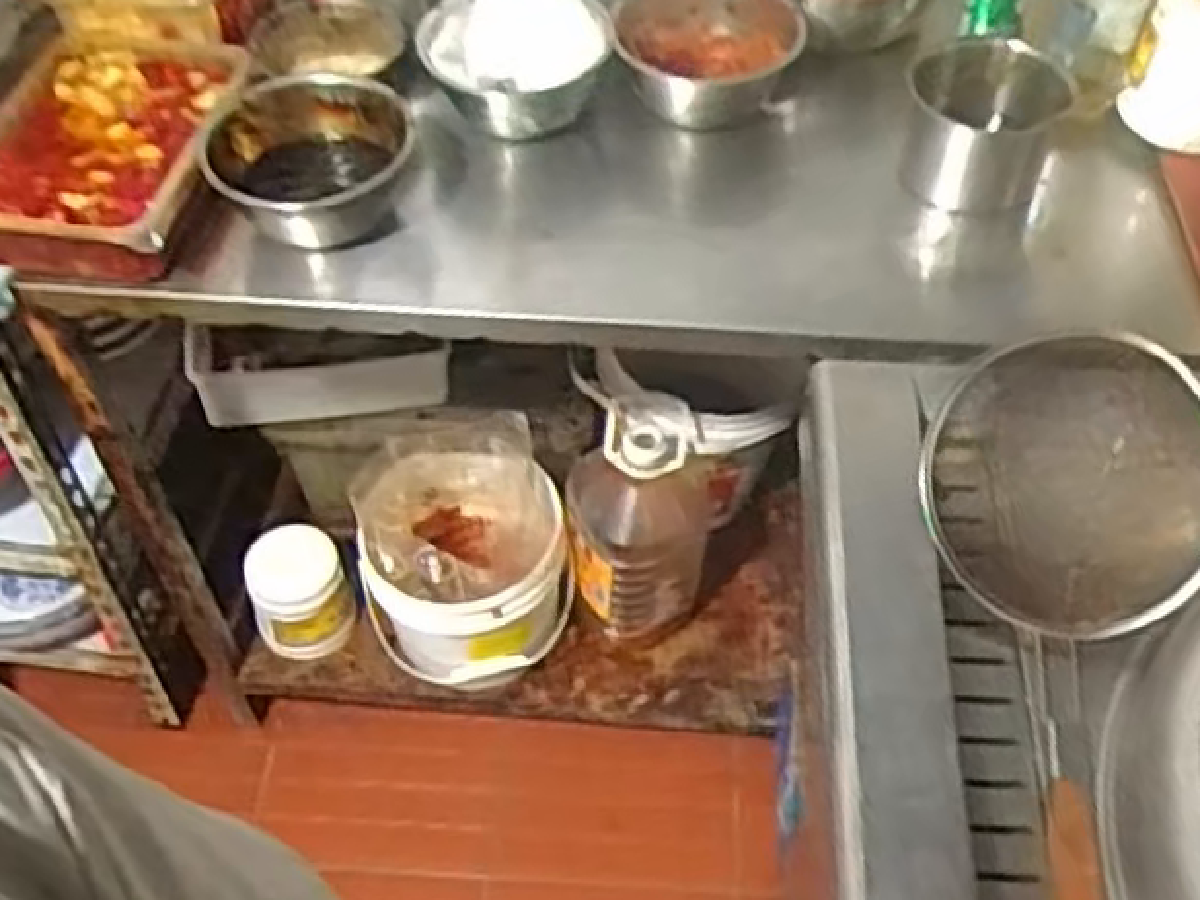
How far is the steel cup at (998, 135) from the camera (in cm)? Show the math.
Opposite edges: (986, 36), (986, 213)
Physical size ≈ 15.2 cm
Size in pixels = 213 - 36 = 177 px
Focal length ≈ 1260 px
Distance from the camera = focal length · physical size / size in pixels = 1260 · 15.2 / 177 = 108.2 cm
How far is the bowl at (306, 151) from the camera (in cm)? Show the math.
Opposite edges: (197, 154), (414, 154)
Physical size ≈ 18.9 cm
Size in pixels = 414 - 197 = 217 px
Distance from the camera = focal length · physical size / size in pixels = 1260 · 18.9 / 217 = 109.7 cm
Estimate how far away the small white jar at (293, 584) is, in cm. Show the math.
Opposite edges: (299, 523), (299, 661)
Physical size ≈ 17.6 cm
Size in pixels = 661 - 523 = 138 px
Distance from the camera = focal length · physical size / size in pixels = 1260 · 17.6 / 138 = 160.7 cm
